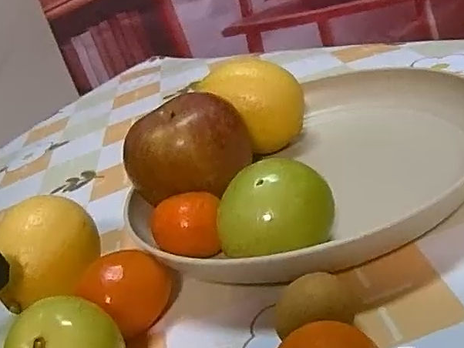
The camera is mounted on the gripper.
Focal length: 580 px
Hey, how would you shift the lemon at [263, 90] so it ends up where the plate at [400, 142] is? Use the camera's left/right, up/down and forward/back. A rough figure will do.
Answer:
3 in right; 1 in down; 0 in back
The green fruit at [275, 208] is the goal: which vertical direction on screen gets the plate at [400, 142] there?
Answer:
down
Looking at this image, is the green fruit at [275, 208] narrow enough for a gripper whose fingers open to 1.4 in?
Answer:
no
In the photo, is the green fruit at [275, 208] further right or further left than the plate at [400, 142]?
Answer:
left
